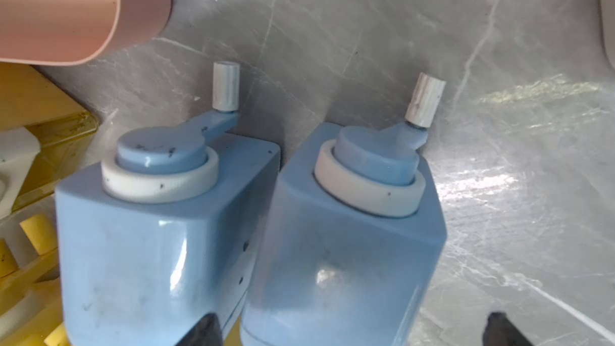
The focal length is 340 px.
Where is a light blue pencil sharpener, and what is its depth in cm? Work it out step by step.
Position in the image: (351, 245)
Edge pixels: (272, 196), (439, 255)
Size in the image = √((439 − 272)² + (255 − 196)²) = 177 px
Physical size ≈ 5.0 cm
Distance = focal length × physical size ÷ size in the image = 340 × 5.0 ÷ 177 = 9.6 cm
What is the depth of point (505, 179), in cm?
16.6
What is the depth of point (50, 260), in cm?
17.8
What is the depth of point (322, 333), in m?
0.10
